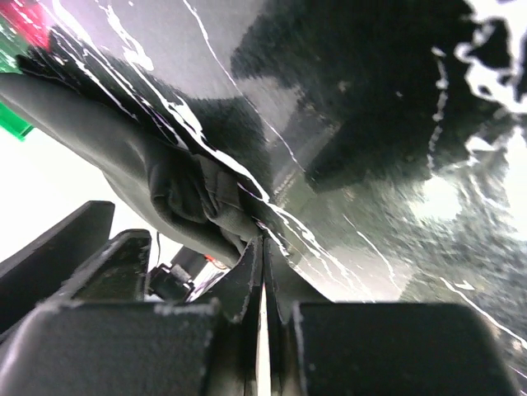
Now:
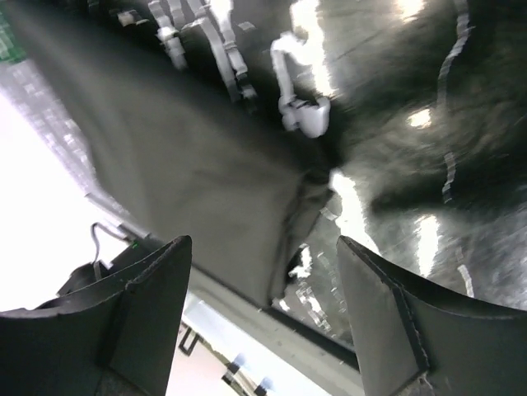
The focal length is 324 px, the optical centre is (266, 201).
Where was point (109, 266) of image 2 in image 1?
[168, 265]
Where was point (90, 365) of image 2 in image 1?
on the gripper
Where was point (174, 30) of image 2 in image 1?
[81, 62]
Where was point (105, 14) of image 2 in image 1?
[49, 59]
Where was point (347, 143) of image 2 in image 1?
[218, 132]
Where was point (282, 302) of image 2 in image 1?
hidden
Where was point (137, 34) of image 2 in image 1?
[71, 70]
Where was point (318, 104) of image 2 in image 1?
[181, 102]
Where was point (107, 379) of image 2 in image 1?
on the gripper
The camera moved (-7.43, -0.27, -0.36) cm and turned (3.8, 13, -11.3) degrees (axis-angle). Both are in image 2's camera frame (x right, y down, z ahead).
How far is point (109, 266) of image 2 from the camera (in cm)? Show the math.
In image 1: (168, 265)
Lens distortion: small
Without the rotation = (168, 265) rotated by (-3.8, -13, 11.3) degrees = (64, 265)
Shift in x = 64 - 109 = -45 px
Pixels from centre = 64 - 266 = -202 px
Depth = (focal length * move right - pixels from centre * move ahead) / shift = (324 * (-7.43) - (-202) * (-0.36)) / (-45) = (-2407.32 - 72.72) / (-45) = -2480.04 / (-45) = 55.1 cm
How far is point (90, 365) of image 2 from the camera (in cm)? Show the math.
In image 1: it moves with the camera, so can't triangulate
Depth ≈ 6.5 cm
